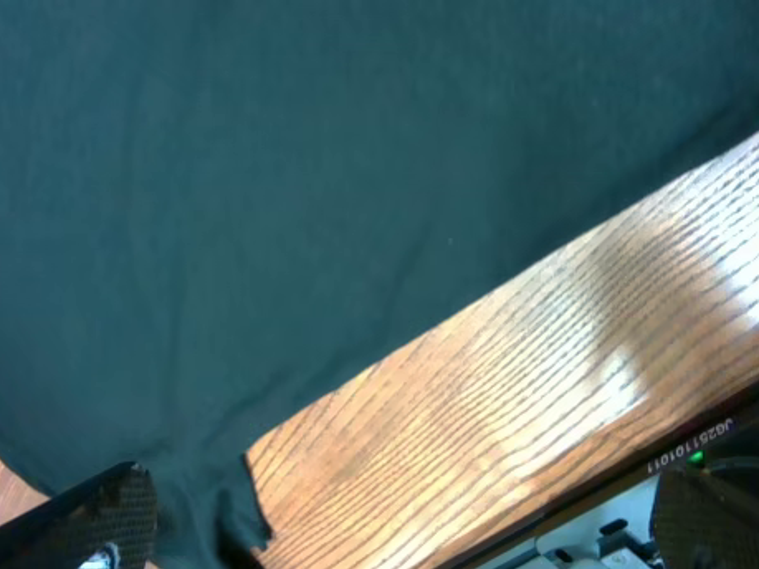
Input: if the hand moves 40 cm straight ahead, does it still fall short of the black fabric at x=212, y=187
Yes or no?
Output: No
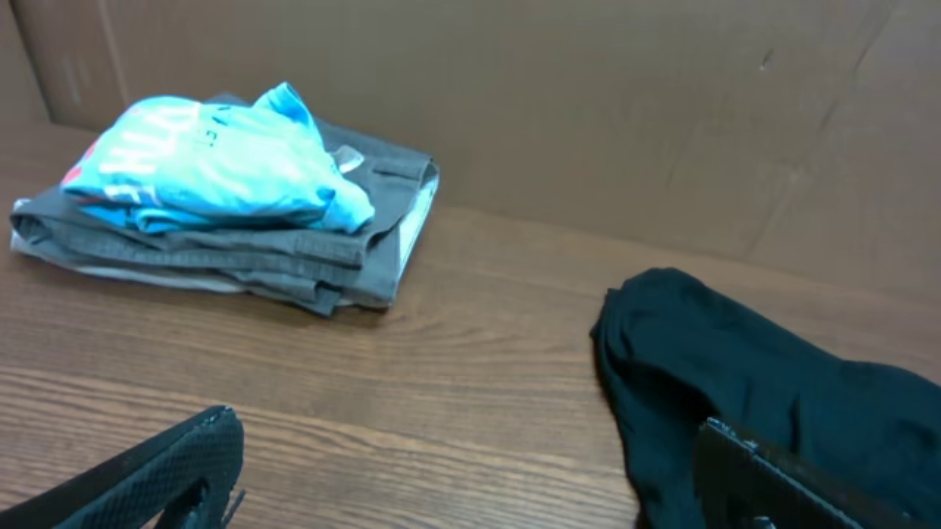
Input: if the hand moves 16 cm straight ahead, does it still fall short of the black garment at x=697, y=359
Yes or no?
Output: Yes
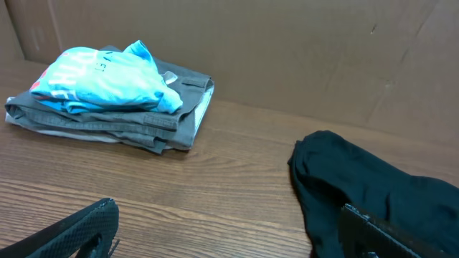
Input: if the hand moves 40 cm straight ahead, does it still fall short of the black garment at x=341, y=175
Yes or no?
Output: No
